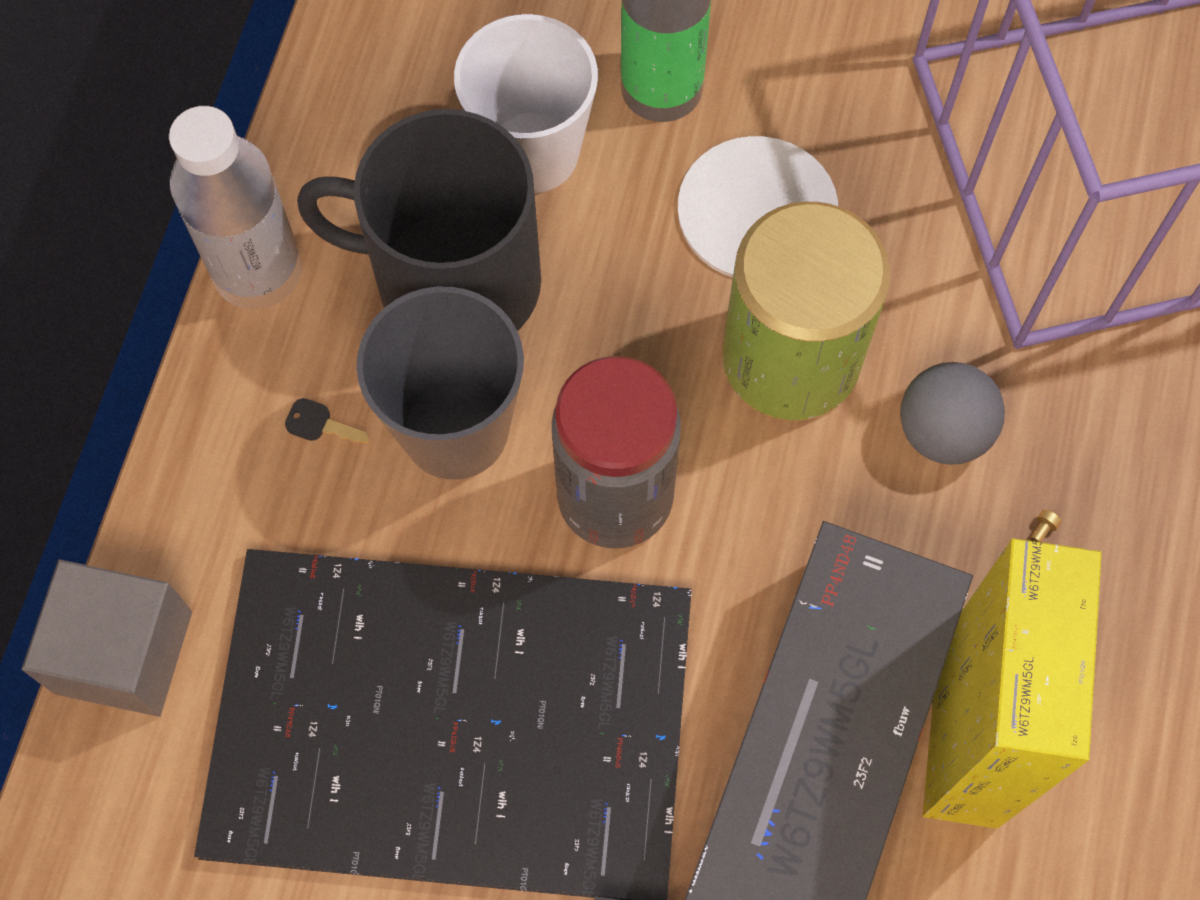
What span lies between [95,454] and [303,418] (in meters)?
0.747

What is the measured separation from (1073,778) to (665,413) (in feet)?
0.902

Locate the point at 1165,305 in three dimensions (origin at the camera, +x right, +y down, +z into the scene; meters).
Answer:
(0.301, -0.077, 0.948)

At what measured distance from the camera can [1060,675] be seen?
0.706 metres

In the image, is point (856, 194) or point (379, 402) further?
point (856, 194)

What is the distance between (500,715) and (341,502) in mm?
142

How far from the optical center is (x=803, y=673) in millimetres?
814

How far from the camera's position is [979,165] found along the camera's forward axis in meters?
0.942

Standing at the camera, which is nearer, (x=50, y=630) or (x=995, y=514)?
(x=50, y=630)

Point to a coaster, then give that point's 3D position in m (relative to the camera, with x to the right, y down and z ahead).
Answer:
[744, 193], at (0.079, -0.141, 0.978)

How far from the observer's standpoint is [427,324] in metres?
0.887

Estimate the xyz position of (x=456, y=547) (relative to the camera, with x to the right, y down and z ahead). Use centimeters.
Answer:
(-7.4, 5.0, 91.2)

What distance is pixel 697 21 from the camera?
0.918 metres

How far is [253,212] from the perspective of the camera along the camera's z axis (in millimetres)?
872

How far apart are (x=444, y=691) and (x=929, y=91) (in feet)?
1.410

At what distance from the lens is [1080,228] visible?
2.693 ft

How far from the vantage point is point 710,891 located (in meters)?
0.780

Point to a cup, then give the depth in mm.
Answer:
(532, 89), 980 mm
